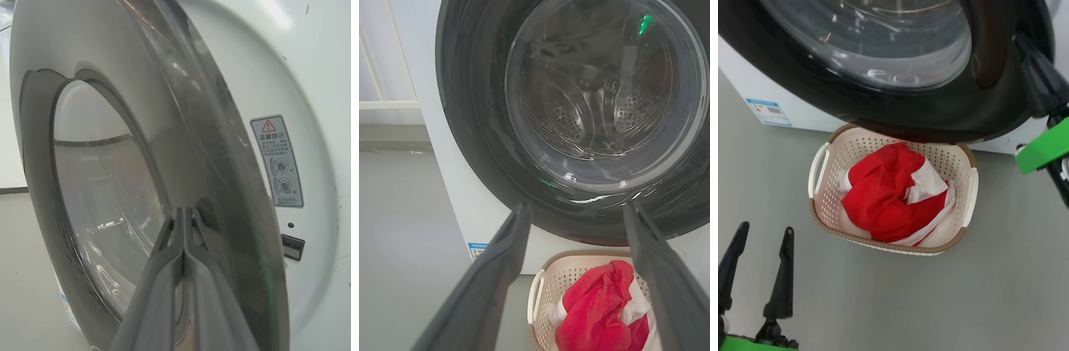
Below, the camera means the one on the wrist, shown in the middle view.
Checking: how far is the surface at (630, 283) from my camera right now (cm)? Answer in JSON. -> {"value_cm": 40.4}
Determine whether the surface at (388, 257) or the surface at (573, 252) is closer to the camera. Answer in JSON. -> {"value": "surface at (573, 252)"}
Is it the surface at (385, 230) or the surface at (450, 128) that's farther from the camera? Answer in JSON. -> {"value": "surface at (385, 230)"}
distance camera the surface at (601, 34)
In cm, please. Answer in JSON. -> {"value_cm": 34.4}
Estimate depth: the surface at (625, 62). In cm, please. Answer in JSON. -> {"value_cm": 35.7}
